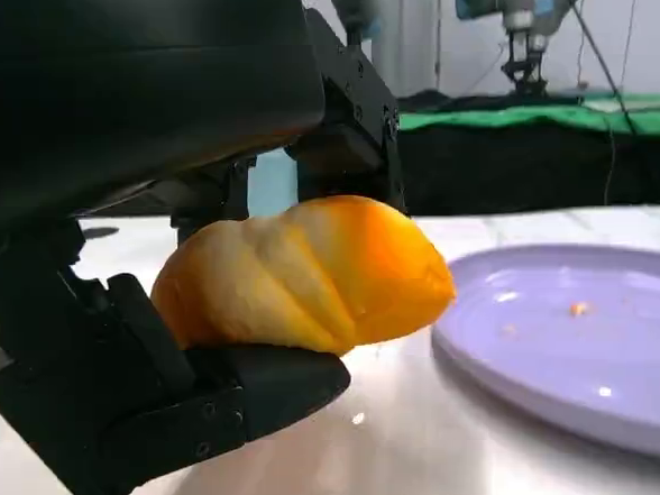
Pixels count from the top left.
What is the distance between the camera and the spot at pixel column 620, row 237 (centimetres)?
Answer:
Approx. 40.9 centimetres.
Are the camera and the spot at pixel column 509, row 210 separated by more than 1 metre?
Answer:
No.
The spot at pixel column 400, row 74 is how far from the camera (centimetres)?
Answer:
Approx. 192.0 centimetres.
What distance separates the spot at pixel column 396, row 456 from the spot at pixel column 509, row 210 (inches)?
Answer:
Approx. 26.8 inches.
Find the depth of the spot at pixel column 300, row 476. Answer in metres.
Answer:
Approx. 0.162 metres.
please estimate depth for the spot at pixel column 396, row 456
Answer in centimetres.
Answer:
Approx. 16.9 centimetres.
